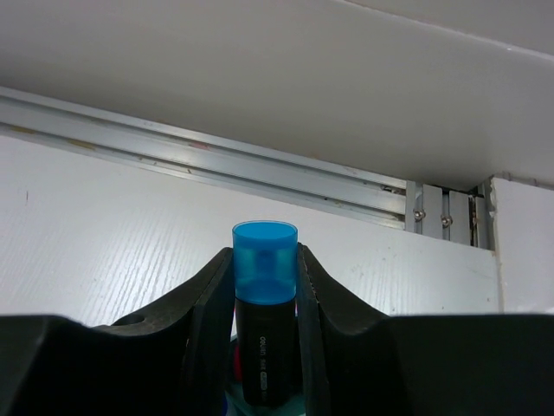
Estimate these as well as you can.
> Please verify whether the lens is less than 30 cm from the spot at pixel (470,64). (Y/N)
Y
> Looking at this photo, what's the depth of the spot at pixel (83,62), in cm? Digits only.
30.8
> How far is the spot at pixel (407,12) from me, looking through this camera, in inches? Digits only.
8.6
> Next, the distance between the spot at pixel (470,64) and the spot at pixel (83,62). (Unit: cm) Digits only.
32.3
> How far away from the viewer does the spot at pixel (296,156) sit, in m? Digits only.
0.358
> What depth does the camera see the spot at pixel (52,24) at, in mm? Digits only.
275
